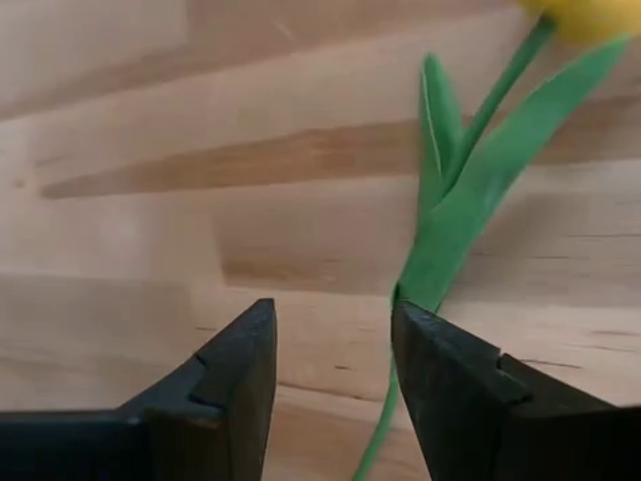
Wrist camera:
### With a tolerance of 4.3cm, is the gripper pointed at the green stem at (538, 38)? Answer in JSON.
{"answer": false}

### From the wrist cam's point of view, where is the yellow tulip at (592, 20) relative to the gripper's aim, horizontally and vertically? Measure in centimetres. Answer in JSON. Use signs: + is right and down.
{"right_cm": 6.3, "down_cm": -6.9}

### The yellow tulip at (592, 20): still ahead of the fingertips after they advance 5cm in the direction they face? Answer in JSON.
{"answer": false}

### Forward distance along the gripper's pointing direction, fingertips to the green stem at (538, 38)? Measure in centimetres. Answer in JSON.
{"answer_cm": 3.4}

